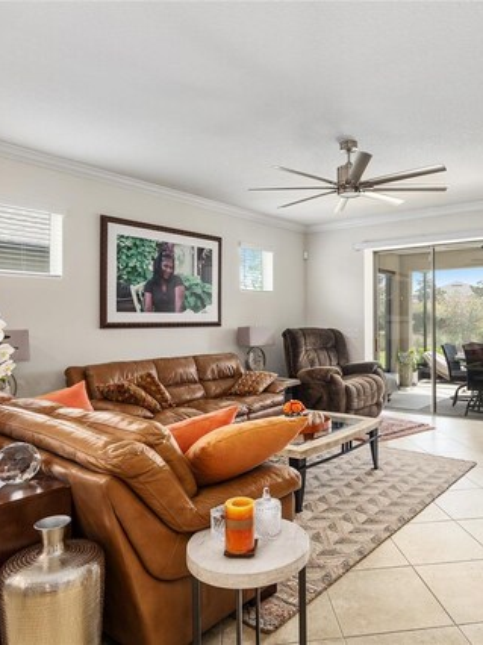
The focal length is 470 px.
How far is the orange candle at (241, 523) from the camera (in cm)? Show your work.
Opposite edges: (239, 496), (240, 556)
Actual size ≈ 18.2 cm
Size in the image = √((240 − 239)² + (556 − 496)²) = 60 px
Distance = focal length × actual size / size in the image = 470 × 18.2 / 60 = 142.6 cm
